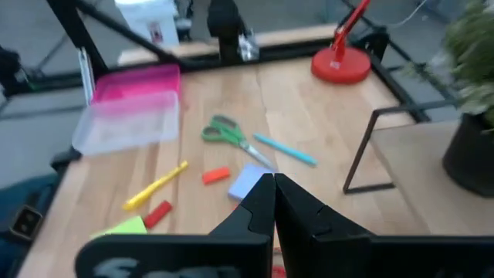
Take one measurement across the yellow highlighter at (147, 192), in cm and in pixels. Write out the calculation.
Actual size ≈ 13.1 cm
Endpoints: (125, 209), (187, 164)
Apparent size = √((187 - 125)² + (209 - 164)²) = 77 px
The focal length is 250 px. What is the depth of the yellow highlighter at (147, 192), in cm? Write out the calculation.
Distance from the camera = focal length · actual size / apparent size = 250 · 13.1 / 77 = 42.5 cm
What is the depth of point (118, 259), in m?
0.04
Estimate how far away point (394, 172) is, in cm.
26.9
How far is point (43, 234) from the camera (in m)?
0.41
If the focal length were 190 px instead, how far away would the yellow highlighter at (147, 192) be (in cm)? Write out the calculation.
Distance from the camera = focal length · actual size / apparent size = 190 · 13.1 / 77 = 32.3 cm
